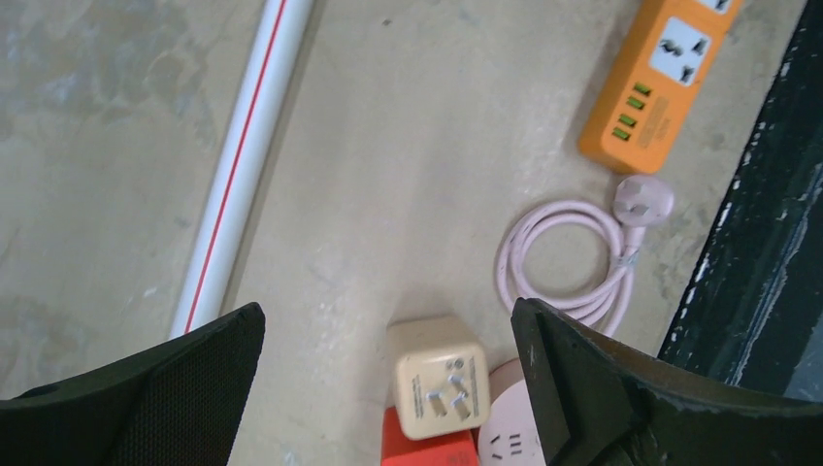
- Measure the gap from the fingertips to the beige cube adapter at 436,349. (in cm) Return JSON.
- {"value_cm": 11.0}
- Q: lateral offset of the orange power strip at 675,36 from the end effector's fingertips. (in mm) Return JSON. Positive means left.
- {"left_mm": -174}
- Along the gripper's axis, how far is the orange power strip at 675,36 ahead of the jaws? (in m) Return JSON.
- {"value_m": 0.191}
